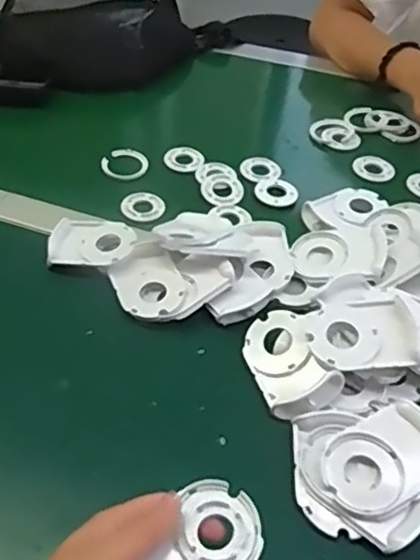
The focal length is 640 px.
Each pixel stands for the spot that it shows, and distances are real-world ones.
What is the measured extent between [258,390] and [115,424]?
0.114m

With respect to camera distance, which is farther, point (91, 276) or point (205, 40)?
point (205, 40)

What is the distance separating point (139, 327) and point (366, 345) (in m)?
0.184

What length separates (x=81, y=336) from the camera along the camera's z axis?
53.4 cm

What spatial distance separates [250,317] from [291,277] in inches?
2.42

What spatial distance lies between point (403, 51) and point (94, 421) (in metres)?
0.599

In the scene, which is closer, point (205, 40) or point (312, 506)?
point (312, 506)

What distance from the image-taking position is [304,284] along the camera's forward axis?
600mm

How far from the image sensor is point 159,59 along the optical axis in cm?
88.6

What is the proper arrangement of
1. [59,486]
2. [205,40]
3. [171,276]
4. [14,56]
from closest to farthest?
[59,486] < [171,276] < [14,56] < [205,40]

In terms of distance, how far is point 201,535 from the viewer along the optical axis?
395 mm

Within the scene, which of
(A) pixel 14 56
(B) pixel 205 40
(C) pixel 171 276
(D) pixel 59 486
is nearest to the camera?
(D) pixel 59 486

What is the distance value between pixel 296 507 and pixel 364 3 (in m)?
0.708

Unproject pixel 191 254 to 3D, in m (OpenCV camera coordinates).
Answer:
(-0.019, -0.026, 0.597)

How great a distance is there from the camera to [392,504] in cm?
44.6

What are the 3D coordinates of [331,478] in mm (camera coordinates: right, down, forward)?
(80, 133, 463)

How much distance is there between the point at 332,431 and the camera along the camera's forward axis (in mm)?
478

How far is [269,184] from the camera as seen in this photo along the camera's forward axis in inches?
27.75

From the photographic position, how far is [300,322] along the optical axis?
0.525 meters

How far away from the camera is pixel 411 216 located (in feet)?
2.051

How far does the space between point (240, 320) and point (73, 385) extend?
15.4cm

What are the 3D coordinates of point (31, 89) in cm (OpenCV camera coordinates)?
(-23.5, -25.1, 79.3)

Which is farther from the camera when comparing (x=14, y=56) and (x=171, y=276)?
(x=14, y=56)
